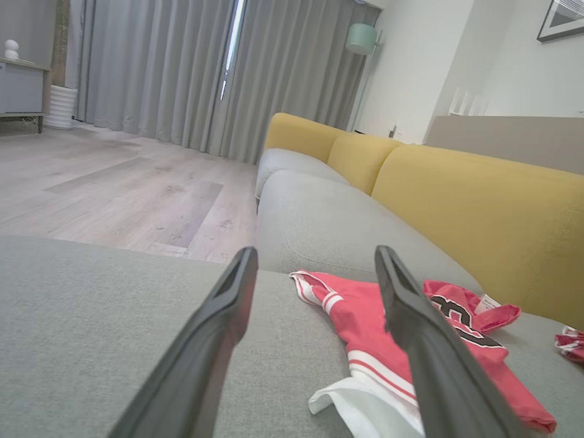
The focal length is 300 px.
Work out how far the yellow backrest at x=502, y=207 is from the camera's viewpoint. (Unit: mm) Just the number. 797
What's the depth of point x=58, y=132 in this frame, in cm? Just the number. 257
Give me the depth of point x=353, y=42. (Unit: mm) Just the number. 2953
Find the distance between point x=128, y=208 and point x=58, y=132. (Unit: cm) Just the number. 172
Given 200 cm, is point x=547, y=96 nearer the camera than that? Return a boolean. true
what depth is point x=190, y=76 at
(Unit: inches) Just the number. 131
